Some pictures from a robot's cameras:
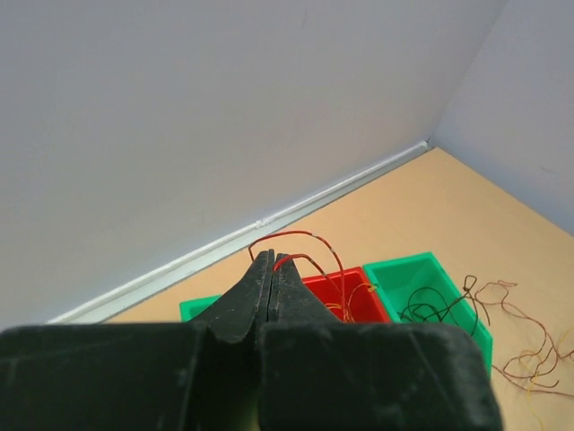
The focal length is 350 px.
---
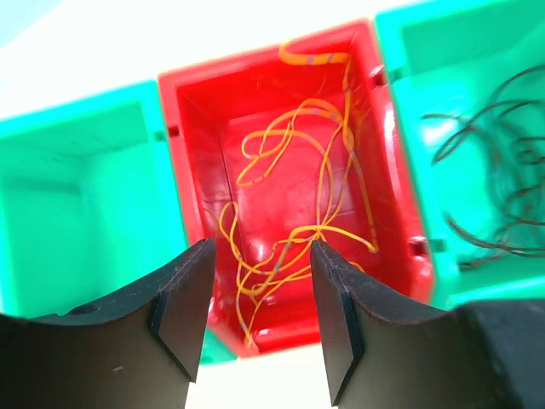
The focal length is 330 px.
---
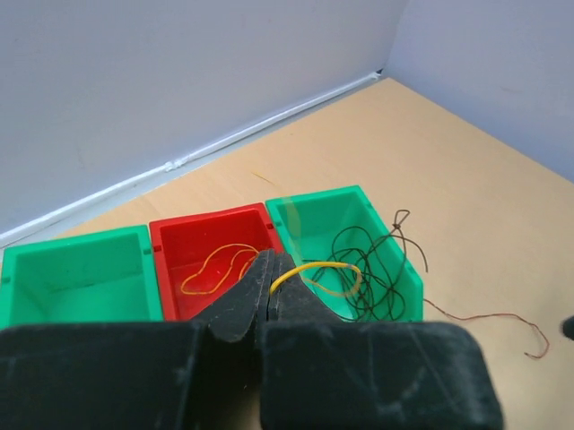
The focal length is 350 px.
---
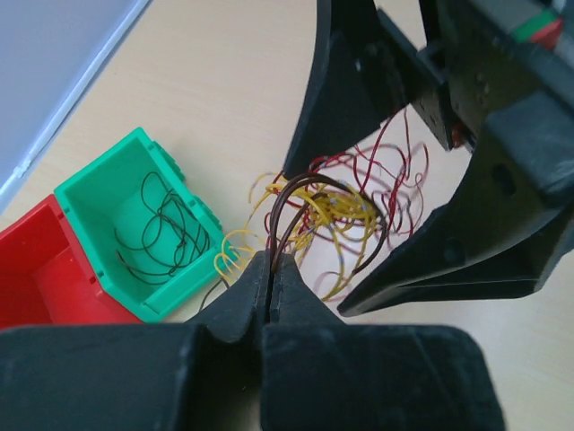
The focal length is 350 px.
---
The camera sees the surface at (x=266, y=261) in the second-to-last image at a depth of 0.129 m.
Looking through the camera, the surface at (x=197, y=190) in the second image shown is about 0.183 m away.
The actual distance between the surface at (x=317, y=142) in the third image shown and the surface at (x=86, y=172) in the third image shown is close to 0.348 m.
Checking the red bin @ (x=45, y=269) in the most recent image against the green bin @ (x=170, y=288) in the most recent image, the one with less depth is the green bin.
